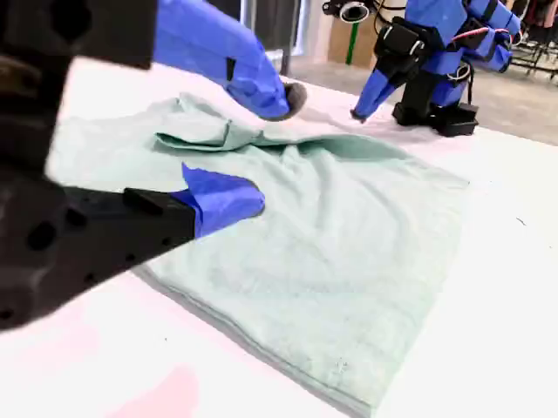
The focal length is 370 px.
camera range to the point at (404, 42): 31.7 centimetres
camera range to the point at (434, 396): 14.3 centimetres
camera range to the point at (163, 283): 17.8 centimetres
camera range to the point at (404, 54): 31.9 centimetres
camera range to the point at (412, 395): 14.2 centimetres
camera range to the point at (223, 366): 14.5 centimetres
